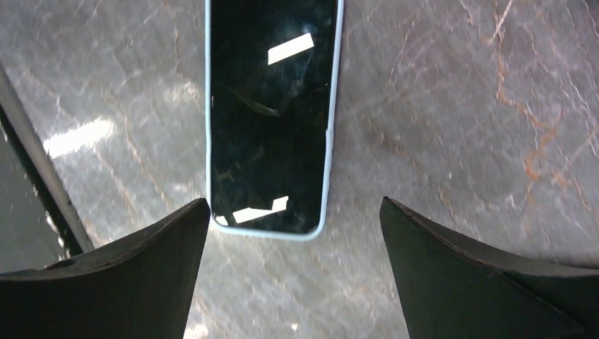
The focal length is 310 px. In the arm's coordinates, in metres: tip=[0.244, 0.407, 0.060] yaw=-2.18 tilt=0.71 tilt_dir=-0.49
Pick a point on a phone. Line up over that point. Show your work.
Phone: at (273, 38)
Where the gripper would land: (301, 188)
Offset right in the picture ≈ -0.015 m
Offset up in the picture ≈ 0.087 m
Picture right, in the arm's axes = (cos(yaw), sin(yaw)) = (cos(-2.18), sin(-2.18)) = (-0.572, -0.820)
Picture up, in the arm's axes = (-sin(yaw), cos(yaw)) = (0.820, -0.572)
Move = offset right × picture right + offset up × picture up = -0.015 × (-0.572, -0.820) + 0.087 × (0.820, -0.572) = (0.080, -0.037) m
Goal = tip + move = (0.244, 0.407) + (0.080, -0.037) = (0.324, 0.370) m
Length of the move = √(0.080² + (-0.037)²) = 0.088 m
Already lined up (within 0.02 m)? 0.088 ≥ 0.02, so no
